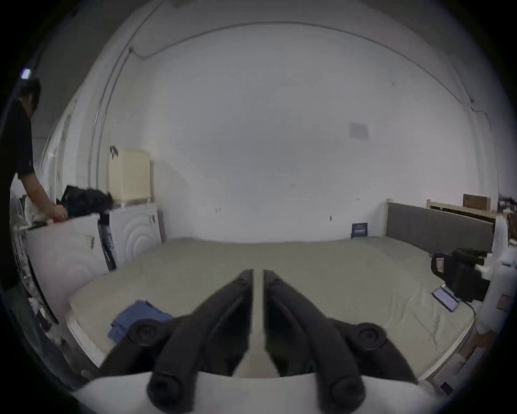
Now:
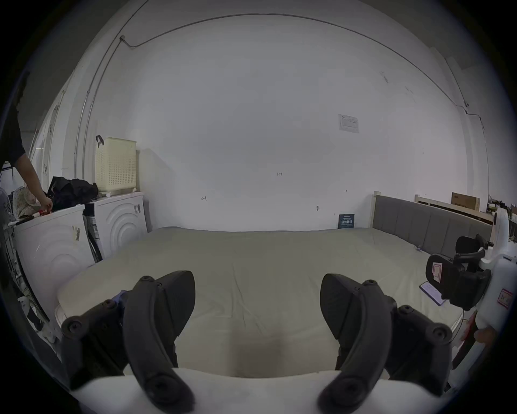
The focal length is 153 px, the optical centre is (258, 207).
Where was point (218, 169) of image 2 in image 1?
[232, 180]
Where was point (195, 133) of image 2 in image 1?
[208, 146]
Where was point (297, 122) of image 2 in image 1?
[308, 132]
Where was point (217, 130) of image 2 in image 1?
[229, 142]
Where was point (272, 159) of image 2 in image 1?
[285, 171]
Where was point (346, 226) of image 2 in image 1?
[359, 235]
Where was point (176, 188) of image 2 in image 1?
[190, 200]
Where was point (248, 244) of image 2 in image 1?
[262, 255]
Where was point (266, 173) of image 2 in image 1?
[279, 184]
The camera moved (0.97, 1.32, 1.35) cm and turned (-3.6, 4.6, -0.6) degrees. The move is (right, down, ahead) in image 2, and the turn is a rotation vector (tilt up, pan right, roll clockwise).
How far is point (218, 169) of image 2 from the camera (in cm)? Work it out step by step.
Same point in image 1: (232, 180)
Lens distortion: small
Corrected for the turn = (232, 180) rotated by (3.6, -4.6, 0.6) degrees = (219, 169)
Shift in x = 219 - 218 = 1 px, too small to triangulate
Estimated depth ≈ 121.4 cm
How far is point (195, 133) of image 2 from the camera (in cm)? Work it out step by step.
Same point in image 1: (208, 146)
Lens distortion: too large to triangulate
Estimated depth ≈ 116.2 cm
